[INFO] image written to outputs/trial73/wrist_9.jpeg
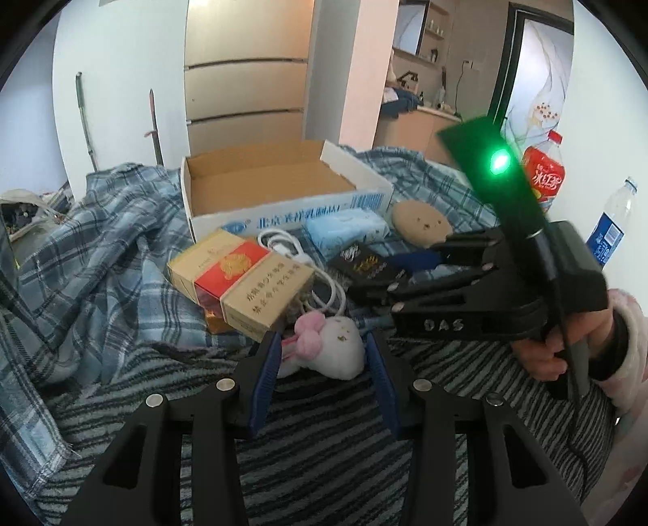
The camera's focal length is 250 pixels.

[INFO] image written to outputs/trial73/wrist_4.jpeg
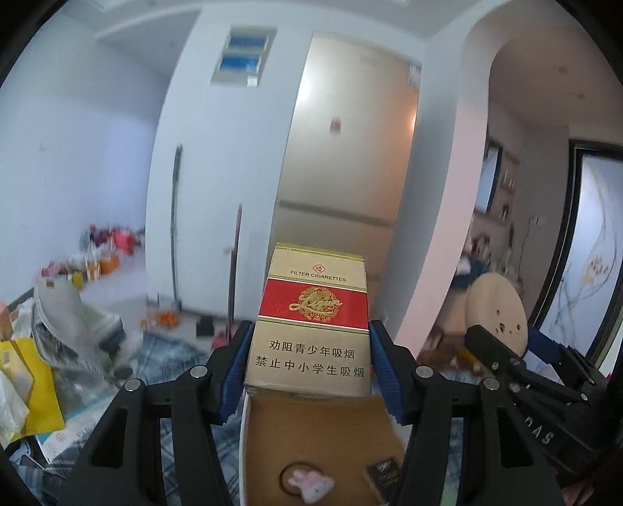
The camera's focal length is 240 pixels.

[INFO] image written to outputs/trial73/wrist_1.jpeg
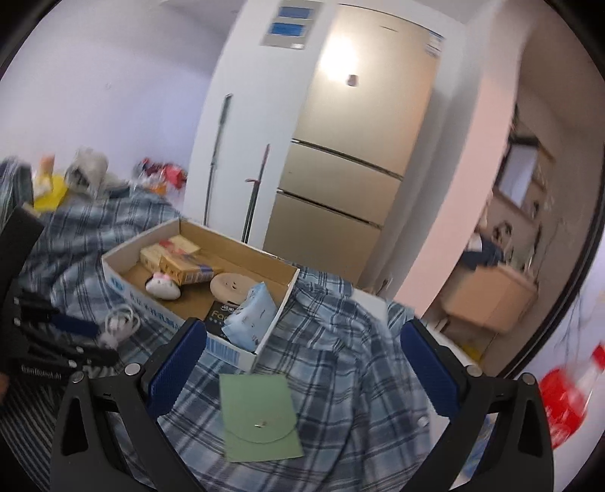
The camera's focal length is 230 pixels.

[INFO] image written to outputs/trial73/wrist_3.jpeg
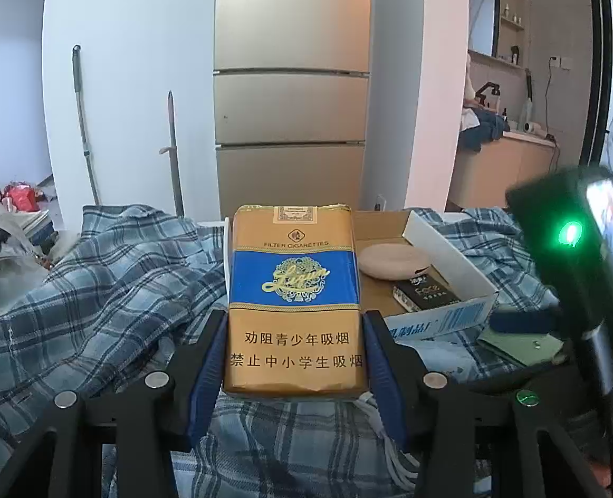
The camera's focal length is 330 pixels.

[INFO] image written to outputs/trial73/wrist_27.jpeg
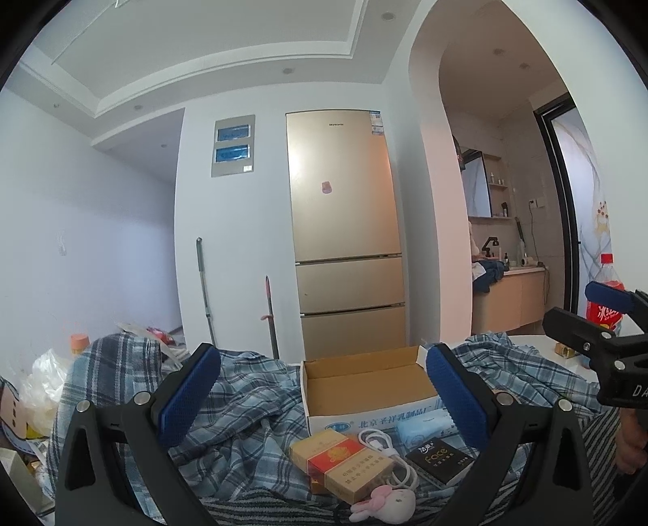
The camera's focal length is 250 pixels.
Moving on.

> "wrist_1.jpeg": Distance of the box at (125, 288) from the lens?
about 0.221m
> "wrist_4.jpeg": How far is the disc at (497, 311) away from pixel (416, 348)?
about 1.407m
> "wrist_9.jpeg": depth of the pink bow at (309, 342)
about 0.113m
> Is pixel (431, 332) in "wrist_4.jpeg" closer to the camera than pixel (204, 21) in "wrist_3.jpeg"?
no
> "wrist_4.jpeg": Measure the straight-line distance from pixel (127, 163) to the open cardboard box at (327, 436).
about 3.398m
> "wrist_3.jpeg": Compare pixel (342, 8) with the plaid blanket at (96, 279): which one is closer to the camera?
the plaid blanket at (96, 279)
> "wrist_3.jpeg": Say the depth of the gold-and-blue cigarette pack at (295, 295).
about 0.120m
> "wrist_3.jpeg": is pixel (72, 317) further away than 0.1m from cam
yes
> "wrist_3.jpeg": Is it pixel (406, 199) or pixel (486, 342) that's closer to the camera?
pixel (486, 342)
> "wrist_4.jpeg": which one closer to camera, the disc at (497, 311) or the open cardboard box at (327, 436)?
the disc
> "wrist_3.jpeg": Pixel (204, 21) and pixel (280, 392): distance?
about 1.570m
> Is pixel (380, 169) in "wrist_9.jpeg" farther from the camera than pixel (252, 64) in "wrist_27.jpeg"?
no
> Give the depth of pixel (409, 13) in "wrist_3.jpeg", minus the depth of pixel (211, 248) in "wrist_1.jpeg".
0.665m
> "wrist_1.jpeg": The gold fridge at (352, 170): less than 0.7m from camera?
no
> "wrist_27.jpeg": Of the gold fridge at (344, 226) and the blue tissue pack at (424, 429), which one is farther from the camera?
the gold fridge
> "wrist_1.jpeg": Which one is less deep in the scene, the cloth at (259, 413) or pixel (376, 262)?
the cloth at (259, 413)
